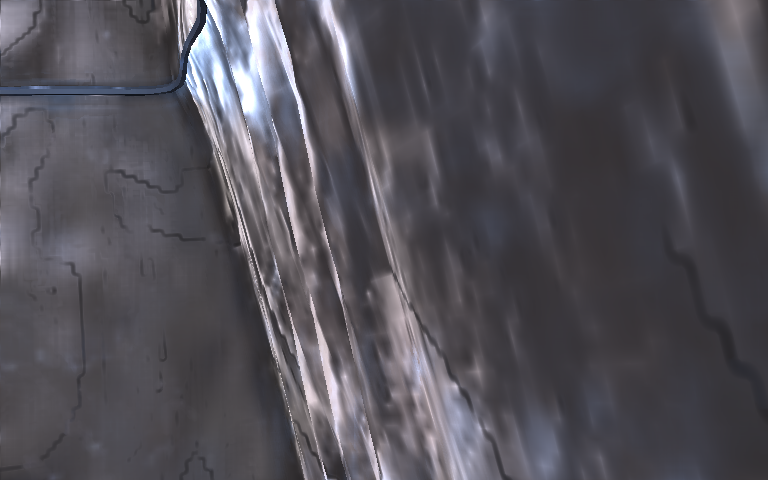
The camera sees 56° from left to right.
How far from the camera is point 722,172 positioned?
147 millimetres

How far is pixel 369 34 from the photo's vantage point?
27.4 cm

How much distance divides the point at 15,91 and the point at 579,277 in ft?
1.865

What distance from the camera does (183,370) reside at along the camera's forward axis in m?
0.619

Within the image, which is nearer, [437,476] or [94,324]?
[437,476]

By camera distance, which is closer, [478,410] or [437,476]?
[478,410]

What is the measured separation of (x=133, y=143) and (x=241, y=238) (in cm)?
13.2

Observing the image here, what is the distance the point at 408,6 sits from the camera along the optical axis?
25.2 cm

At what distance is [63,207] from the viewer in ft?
2.030

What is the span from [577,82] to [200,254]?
51.4 cm

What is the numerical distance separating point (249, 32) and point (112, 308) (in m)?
0.302

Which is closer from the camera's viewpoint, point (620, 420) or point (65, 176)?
point (620, 420)

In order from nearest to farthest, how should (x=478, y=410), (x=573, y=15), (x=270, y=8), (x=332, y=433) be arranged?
(x=573, y=15) < (x=478, y=410) < (x=270, y=8) < (x=332, y=433)

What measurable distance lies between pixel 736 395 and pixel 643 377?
27mm

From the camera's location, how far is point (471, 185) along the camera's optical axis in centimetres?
23.6

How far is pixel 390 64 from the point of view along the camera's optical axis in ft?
0.872

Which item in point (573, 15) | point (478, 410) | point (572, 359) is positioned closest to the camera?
point (573, 15)

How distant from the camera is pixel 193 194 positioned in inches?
25.85

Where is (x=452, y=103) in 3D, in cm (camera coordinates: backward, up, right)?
(-23.9, 4.5, 2.3)

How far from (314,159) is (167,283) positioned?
31.6 cm

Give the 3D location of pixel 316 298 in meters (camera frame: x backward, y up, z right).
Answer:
(-0.423, -0.034, -0.040)

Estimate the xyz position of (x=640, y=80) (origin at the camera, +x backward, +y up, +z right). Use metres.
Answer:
(-0.164, 0.036, 0.058)

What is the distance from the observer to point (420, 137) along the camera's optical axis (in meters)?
0.257
